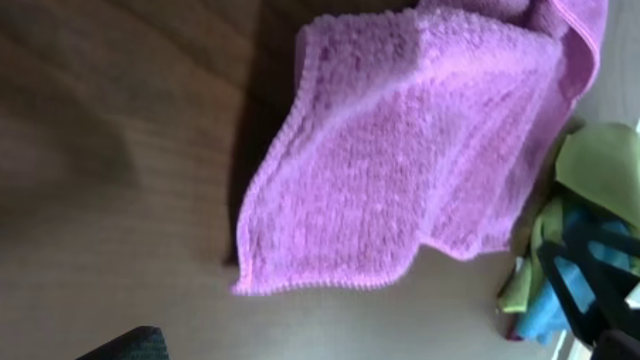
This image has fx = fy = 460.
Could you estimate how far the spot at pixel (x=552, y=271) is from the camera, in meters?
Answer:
It's about 0.342 m away.
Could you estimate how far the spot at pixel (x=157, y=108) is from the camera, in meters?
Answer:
It's about 0.130 m away.
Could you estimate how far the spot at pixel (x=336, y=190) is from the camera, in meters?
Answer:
It's about 0.171 m away.
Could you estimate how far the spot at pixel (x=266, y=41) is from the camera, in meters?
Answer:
It's about 0.149 m away.
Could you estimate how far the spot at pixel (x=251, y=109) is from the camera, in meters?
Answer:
It's about 0.153 m away.
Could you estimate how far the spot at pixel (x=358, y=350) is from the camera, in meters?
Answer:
It's about 0.256 m away.
